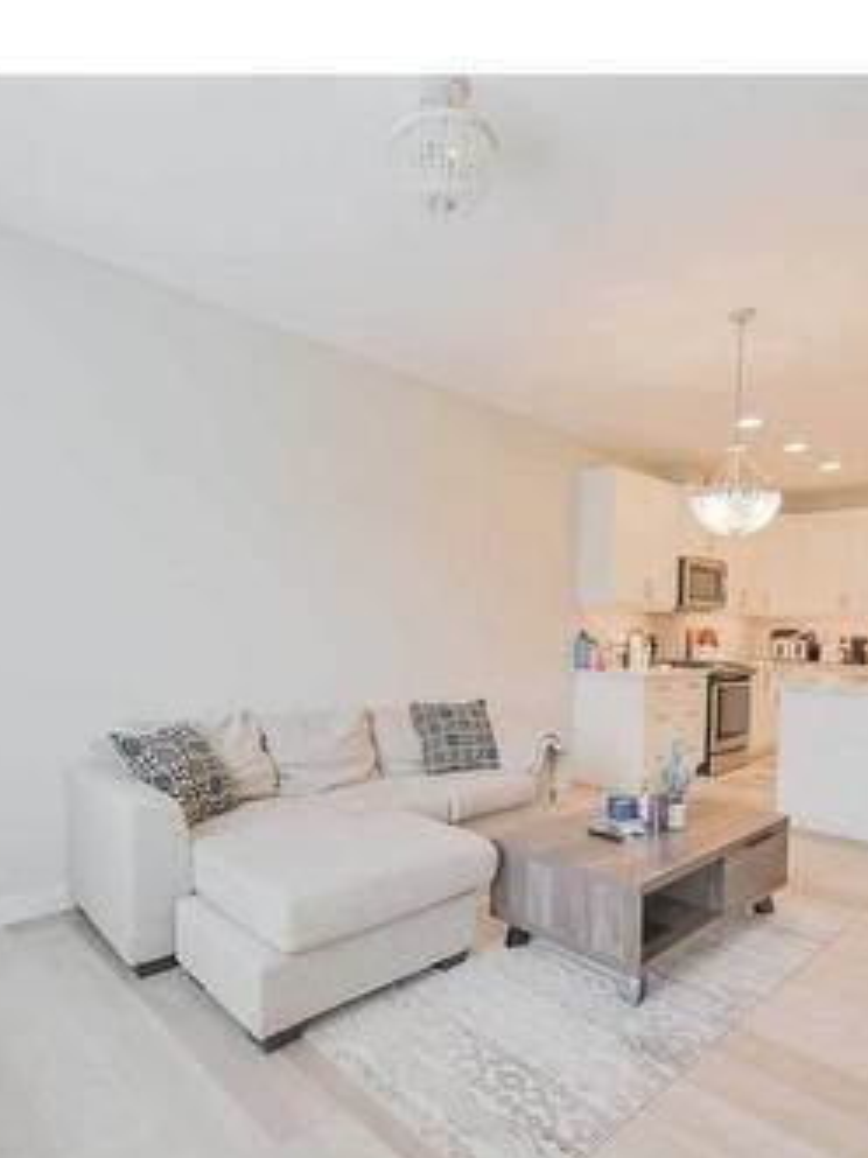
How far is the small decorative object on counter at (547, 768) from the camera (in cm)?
361.5
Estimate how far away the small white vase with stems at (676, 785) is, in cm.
256.8
